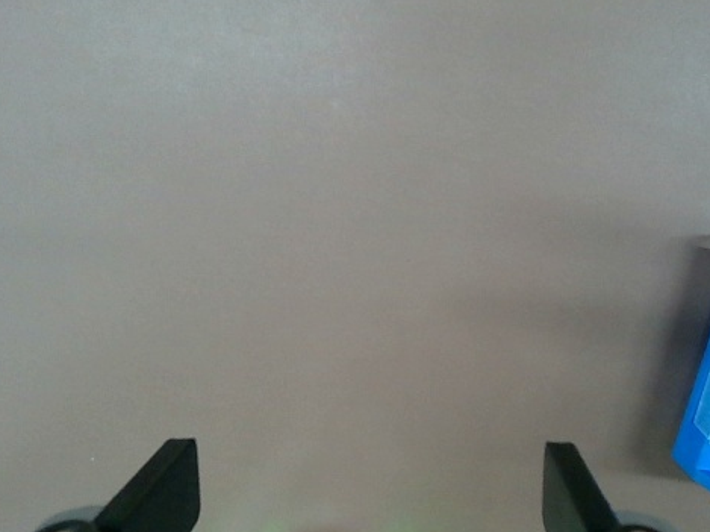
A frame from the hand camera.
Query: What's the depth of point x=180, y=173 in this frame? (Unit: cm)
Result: 62.8 centimetres
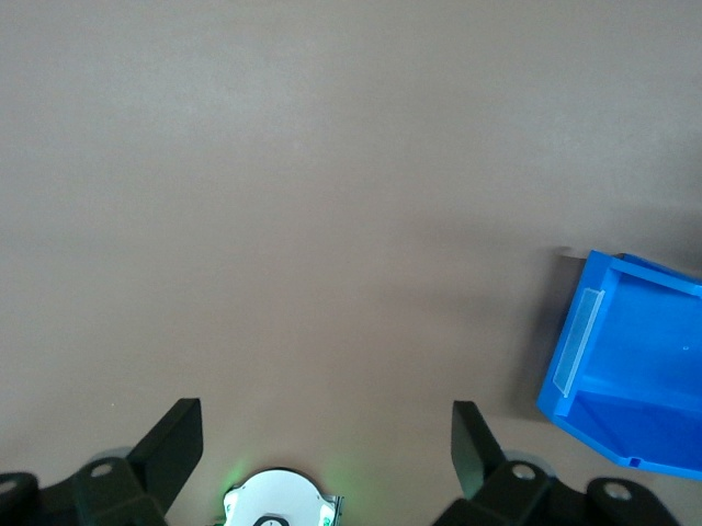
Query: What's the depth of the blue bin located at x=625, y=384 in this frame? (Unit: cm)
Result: 64.3 centimetres
